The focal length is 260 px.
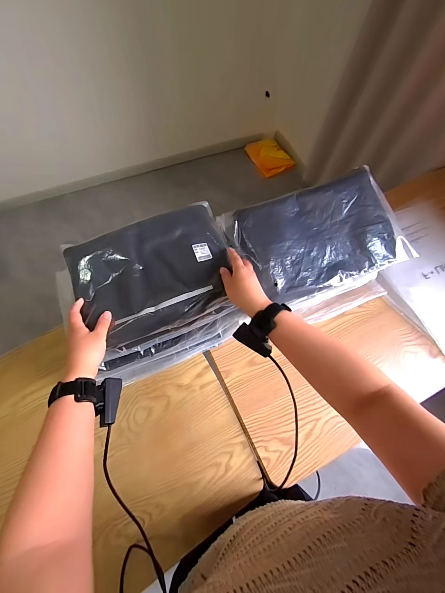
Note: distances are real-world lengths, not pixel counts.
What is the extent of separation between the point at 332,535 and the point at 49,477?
0.962ft

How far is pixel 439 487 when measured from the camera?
222 mm

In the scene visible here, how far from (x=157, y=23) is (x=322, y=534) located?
8.151ft

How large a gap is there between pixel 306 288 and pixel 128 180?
80.61 inches

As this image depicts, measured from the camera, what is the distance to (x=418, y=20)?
91.3 cm

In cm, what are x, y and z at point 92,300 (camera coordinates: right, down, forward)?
(-25.1, 0.8, 50.1)

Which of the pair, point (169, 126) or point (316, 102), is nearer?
point (316, 102)

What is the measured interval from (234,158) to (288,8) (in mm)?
878

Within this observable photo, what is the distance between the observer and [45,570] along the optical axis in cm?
21.8

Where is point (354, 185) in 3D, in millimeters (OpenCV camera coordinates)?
(279, -236, 550)

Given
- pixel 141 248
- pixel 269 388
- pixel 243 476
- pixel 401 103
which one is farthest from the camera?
pixel 401 103

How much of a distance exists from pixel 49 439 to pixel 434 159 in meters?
1.484

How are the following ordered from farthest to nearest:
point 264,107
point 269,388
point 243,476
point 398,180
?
point 264,107
point 398,180
point 269,388
point 243,476

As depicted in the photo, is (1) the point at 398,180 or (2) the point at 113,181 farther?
(2) the point at 113,181

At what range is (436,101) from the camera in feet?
3.103

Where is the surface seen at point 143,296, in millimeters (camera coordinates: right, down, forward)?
(-151, 0, 495)

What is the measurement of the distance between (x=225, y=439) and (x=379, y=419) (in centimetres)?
40.7

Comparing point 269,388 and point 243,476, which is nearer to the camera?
point 243,476

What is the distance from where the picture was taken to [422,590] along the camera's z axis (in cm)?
17.3

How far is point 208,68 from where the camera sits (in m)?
1.819

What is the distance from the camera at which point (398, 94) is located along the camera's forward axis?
3.478ft

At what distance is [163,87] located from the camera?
6.119 ft

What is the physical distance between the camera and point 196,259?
1.679 feet
